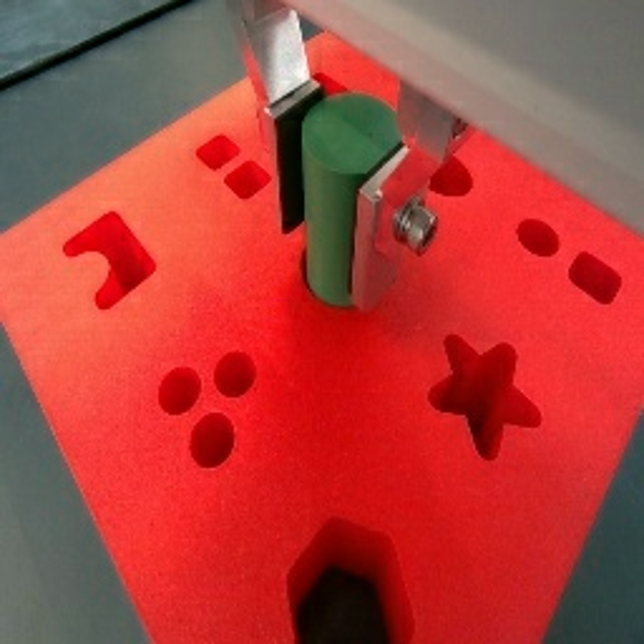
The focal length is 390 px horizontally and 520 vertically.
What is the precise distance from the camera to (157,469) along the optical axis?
0.414 ft

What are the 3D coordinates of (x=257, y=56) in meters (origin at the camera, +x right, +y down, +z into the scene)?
(-0.017, -0.061, 0.120)

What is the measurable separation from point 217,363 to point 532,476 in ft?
0.359

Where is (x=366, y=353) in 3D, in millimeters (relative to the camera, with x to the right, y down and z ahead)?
(19, 9, 145)

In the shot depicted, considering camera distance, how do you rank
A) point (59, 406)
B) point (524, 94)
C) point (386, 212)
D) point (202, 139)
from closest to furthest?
1. point (524, 94)
2. point (386, 212)
3. point (59, 406)
4. point (202, 139)

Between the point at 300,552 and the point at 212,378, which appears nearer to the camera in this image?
the point at 300,552

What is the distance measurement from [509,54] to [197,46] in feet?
1.177

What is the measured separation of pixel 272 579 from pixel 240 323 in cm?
7.0

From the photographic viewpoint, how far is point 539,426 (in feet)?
0.430

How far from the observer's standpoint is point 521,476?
123mm

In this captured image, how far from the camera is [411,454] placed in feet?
0.418

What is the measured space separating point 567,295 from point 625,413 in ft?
0.130

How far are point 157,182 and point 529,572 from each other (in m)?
0.191

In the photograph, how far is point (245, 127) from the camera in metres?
0.210

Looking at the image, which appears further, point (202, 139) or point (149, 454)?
point (202, 139)

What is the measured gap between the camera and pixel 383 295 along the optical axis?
15.7 centimetres

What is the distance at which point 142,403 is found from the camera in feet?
0.449

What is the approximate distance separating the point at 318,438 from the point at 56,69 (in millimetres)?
360

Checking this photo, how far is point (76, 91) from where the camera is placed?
0.320 meters

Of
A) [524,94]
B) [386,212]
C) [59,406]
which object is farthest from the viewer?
[59,406]

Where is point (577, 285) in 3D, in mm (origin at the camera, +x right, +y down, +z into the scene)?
(118, -12, 174)

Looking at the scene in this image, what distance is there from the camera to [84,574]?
15.8cm

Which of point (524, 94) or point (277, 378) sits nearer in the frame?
point (524, 94)
